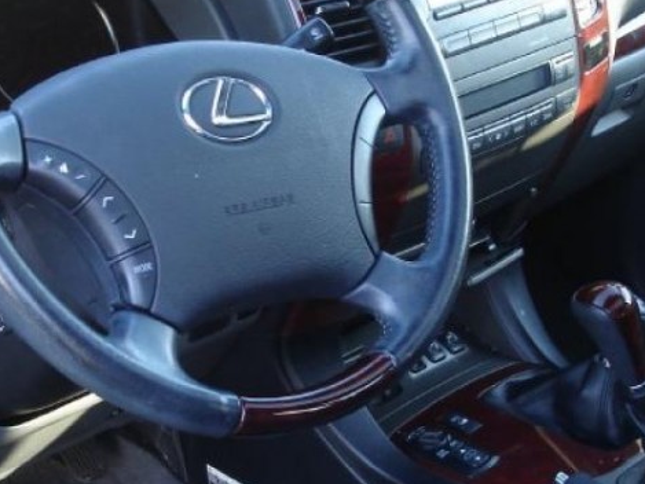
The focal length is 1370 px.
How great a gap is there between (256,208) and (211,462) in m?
0.97

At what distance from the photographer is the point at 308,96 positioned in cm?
141

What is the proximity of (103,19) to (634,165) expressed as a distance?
1433 millimetres

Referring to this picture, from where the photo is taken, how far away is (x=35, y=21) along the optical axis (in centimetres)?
173

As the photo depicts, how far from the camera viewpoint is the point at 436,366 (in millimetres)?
2266

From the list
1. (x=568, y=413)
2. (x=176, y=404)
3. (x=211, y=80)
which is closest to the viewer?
(x=176, y=404)

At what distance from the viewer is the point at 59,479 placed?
2.34 meters

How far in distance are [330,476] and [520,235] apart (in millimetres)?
704

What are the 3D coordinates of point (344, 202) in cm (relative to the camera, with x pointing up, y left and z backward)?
(4, -2, -141)

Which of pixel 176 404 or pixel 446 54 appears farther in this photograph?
pixel 446 54

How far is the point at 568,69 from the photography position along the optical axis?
2132 mm

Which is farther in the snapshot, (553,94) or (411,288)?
(553,94)

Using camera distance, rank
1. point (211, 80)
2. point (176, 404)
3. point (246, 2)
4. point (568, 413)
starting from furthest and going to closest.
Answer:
1. point (568, 413)
2. point (246, 2)
3. point (211, 80)
4. point (176, 404)

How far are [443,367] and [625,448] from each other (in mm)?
353

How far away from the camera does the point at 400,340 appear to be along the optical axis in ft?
4.47

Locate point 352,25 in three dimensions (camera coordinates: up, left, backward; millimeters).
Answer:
(283, -40, -1803)

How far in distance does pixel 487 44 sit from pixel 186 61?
0.73 meters

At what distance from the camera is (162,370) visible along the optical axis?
120 cm

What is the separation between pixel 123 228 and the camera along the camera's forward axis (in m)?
1.27

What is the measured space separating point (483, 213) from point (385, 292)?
83 centimetres

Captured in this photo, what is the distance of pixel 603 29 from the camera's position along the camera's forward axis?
86.6 inches

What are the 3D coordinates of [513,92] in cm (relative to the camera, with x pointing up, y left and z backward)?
(22, -28, -204)

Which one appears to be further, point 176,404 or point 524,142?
point 524,142
